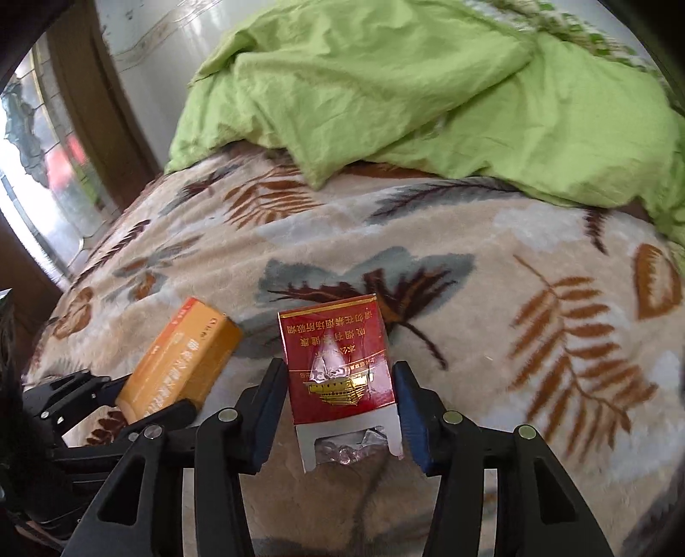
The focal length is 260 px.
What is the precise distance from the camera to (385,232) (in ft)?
0.70

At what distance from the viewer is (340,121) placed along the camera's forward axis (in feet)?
0.77

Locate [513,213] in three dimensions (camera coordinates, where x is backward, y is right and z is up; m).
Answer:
(-0.206, 0.172, 0.080)

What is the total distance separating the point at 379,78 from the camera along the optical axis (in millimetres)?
194

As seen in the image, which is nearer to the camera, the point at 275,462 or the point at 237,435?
the point at 237,435

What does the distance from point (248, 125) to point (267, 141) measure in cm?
3.3

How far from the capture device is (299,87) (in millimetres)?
222

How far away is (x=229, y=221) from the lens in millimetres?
277

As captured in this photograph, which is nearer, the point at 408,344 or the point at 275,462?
the point at 275,462

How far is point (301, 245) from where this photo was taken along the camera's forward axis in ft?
0.72

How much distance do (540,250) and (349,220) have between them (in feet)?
0.58

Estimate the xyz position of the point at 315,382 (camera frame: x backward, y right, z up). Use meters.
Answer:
(-0.116, -0.010, -0.040)

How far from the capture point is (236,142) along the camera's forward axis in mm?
402

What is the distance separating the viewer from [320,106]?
22.8 centimetres

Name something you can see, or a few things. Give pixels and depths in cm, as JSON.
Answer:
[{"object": "red cigarette pack", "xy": [338, 364], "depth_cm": 12.0}]

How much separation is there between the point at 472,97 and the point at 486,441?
1.053 feet

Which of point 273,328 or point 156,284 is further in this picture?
point 156,284

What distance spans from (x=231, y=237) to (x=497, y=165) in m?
0.30
